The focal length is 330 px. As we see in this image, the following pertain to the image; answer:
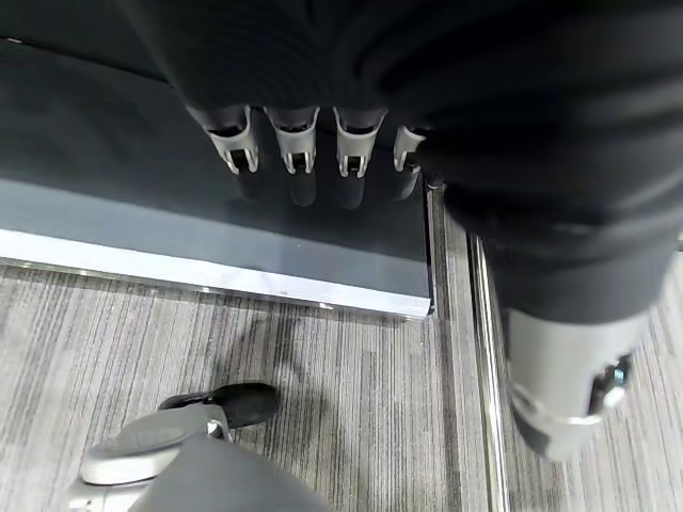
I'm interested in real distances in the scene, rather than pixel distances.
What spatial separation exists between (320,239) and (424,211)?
0.737 feet

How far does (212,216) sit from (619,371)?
0.51m

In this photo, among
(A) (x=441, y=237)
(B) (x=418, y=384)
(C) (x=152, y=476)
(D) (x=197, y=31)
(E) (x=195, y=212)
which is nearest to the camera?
(D) (x=197, y=31)

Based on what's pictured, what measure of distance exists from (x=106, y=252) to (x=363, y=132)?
44.4 centimetres

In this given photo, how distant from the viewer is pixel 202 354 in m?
0.58

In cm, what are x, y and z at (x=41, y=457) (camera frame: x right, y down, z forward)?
(-43.3, 25.7, 46.6)

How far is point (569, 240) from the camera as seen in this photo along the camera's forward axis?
5.6cm

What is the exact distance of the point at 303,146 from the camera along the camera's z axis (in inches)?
5.96

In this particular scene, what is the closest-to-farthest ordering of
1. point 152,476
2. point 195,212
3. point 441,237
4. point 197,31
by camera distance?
point 197,31
point 152,476
point 195,212
point 441,237

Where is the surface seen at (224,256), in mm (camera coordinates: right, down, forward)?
(-178, -28, 482)

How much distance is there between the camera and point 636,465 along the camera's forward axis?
0.80 metres

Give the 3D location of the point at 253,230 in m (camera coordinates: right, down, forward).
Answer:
(-0.145, -0.069, 0.510)

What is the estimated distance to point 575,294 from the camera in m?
0.06

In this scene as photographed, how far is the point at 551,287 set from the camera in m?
0.06

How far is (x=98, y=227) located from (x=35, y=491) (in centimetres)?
37.6

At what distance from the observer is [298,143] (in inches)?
5.83

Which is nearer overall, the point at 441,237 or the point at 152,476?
the point at 152,476

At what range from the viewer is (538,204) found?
5.5cm

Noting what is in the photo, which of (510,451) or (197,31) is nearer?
(197,31)

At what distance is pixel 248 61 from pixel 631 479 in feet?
3.70

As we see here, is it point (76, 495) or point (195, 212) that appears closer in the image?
point (76, 495)

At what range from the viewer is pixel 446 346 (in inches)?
29.30

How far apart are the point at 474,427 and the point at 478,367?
8.36 inches
